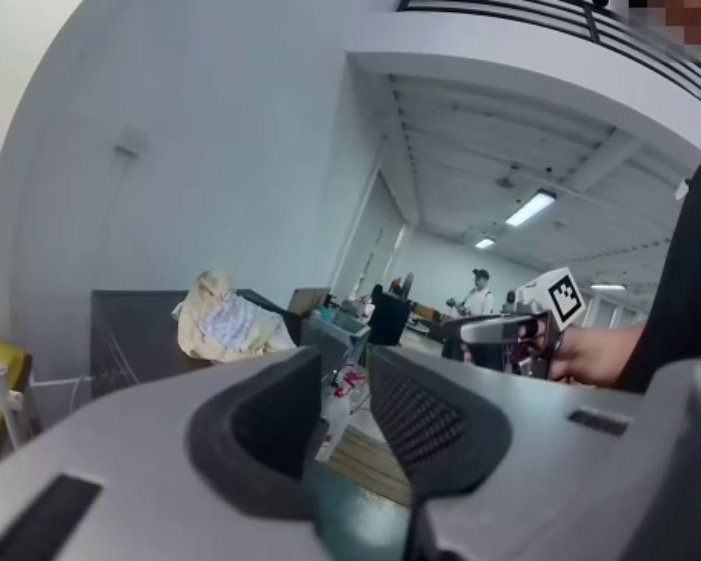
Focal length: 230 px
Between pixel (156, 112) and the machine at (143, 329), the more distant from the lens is pixel (156, 112).
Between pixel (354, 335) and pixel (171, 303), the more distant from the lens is pixel (354, 335).
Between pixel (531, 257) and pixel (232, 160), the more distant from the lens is pixel (531, 257).
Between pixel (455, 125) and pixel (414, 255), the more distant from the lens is pixel (414, 255).
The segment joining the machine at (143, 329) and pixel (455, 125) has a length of 8.5 feet.
